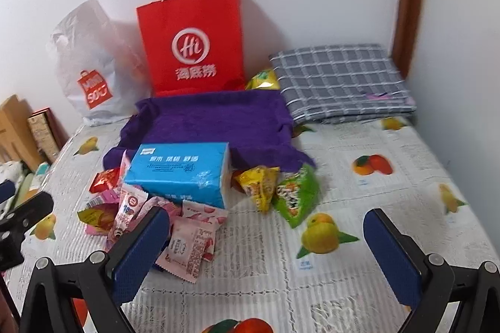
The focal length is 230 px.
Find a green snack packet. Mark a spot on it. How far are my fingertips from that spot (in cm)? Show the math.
Where the fingertips would meet: at (268, 206), depth ≈ 12.9 cm
Green snack packet: at (296, 196), depth ≈ 29.8 cm
Forward = object depth - fingertip depth = 29.8 - 12.9 = 16.9 cm
Right of the fingertips ≈ 3.8 cm
Down from the fingertips ≈ 3.5 cm
Distance = √(forward² + right² + down²) = √(16.9² + 3.8² + 3.5²) = 17.7 cm
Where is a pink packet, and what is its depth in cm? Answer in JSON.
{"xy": [180, 258], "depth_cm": 23.7}
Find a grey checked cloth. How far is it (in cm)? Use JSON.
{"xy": [333, 84], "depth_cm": 53.1}
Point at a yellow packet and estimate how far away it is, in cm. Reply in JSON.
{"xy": [258, 181], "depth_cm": 29.9}
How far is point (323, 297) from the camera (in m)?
0.216
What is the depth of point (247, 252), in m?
0.268
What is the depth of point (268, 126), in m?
0.469
